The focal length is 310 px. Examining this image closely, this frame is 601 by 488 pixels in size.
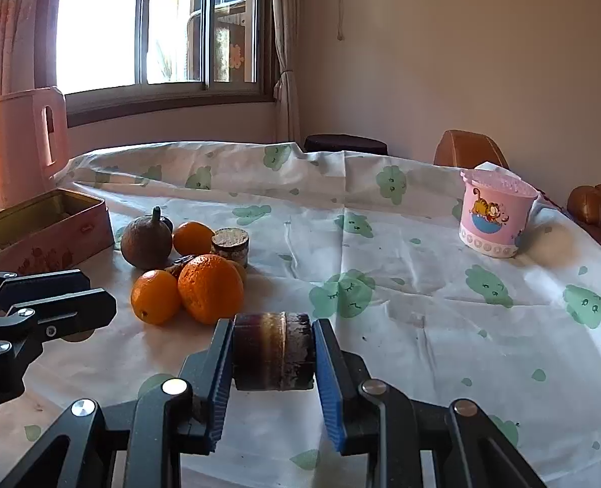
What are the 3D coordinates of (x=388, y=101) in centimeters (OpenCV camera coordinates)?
(71.5, -111.2, 218.7)

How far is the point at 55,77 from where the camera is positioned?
2.735 feet

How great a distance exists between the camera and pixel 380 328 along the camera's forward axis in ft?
0.670

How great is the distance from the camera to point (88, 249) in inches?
10.18

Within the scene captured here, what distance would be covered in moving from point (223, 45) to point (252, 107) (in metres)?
0.520

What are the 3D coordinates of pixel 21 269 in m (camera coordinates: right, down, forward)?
(-0.243, 0.022, 0.189)

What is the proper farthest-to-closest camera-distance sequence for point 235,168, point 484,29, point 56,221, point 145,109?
point 484,29, point 145,109, point 235,168, point 56,221

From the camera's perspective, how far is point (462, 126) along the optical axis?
199.7cm

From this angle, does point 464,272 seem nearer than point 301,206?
Yes

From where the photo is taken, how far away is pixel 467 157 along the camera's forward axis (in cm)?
114.2

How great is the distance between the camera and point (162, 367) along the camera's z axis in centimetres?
16.1

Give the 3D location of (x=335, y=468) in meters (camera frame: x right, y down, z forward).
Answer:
(0.019, 0.101, 0.112)

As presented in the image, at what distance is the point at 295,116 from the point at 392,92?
81.1 centimetres

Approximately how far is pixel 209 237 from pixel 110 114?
1321mm

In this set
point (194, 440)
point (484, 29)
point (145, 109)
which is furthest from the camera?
point (484, 29)

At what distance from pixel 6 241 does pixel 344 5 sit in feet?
8.950

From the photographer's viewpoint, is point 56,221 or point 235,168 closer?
point 56,221

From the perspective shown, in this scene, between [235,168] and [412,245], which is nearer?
[412,245]

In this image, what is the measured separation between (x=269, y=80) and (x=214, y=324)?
2.419 m

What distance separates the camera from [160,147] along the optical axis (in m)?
0.481

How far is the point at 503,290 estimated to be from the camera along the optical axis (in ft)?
0.821

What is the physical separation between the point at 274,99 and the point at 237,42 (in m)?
0.559

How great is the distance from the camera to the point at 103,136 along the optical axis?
1.152 metres
